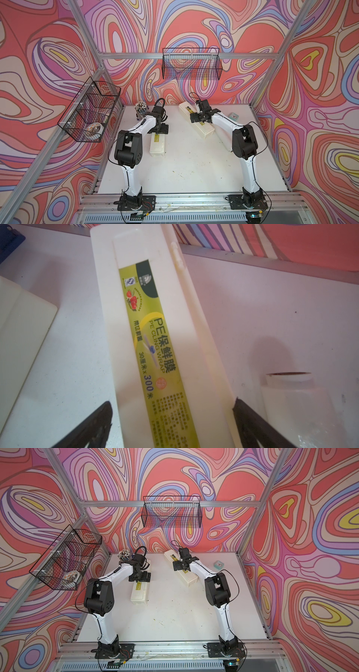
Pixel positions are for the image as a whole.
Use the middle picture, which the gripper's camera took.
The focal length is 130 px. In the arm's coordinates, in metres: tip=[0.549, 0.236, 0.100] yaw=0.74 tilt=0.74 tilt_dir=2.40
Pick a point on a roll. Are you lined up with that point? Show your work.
Roll: at (291, 398)
Where the gripper would land if lowered straight down: (175, 407)
Error right in the picture ~ 0.110 m
Error up in the picture ~ 0.001 m
Picture right, in the arm's axes = (cos(yaw), sin(yaw)) = (cos(0.74), sin(0.74)) = (0.738, 0.674)
Picture up, in the arm's axes = (-sin(yaw), cos(yaw)) = (-0.674, 0.738)
Move = error right * picture right + error up * picture up = 0.110 * (0.738, 0.674) + 0.001 * (-0.674, 0.738) = (0.081, 0.075) m
New position = tip + move = (0.549, 0.236) + (0.081, 0.075) = (0.630, 0.311) m
Distance to move = sqrt(0.081**2 + 0.075**2) = 0.110 m
Lined up (within 0.02 m)? 0.110 >= 0.02, so no
